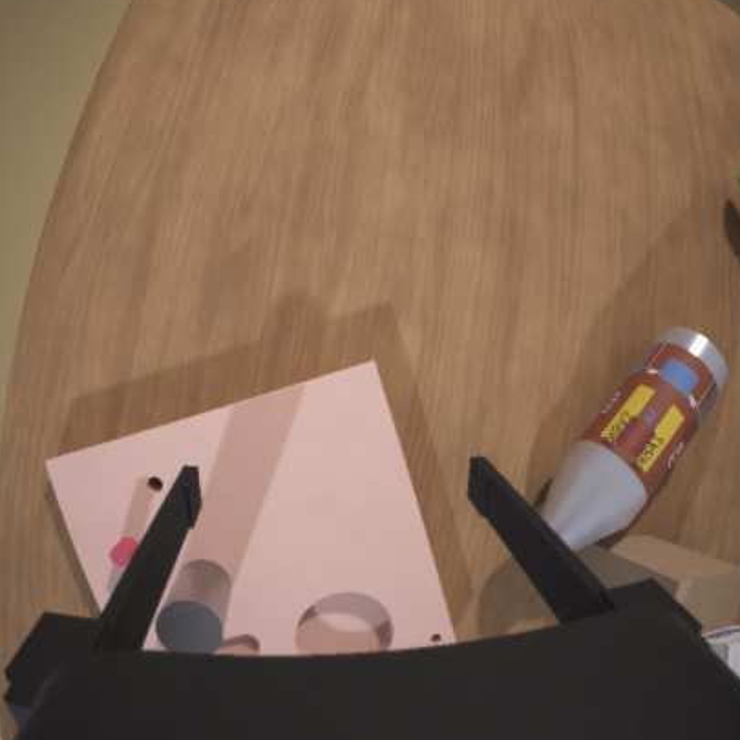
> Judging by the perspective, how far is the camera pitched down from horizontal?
78 deg
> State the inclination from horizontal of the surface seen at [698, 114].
0 deg
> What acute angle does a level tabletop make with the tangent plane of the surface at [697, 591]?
0 deg
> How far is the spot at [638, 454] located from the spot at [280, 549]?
19.2 cm
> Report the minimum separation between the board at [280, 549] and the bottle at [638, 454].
4.6 cm
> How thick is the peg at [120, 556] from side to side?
1.0 cm
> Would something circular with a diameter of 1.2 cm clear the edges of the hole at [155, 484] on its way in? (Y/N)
N
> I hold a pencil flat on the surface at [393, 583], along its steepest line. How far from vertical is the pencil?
90 deg
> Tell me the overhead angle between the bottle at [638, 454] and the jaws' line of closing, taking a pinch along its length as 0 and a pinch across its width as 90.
40 deg
